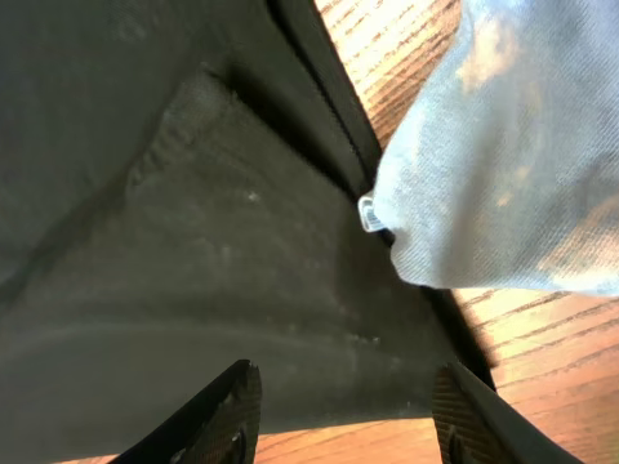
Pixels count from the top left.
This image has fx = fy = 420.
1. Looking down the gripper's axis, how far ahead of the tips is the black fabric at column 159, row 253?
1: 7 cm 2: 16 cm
1
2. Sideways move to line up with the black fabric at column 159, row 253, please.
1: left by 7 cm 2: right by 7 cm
1
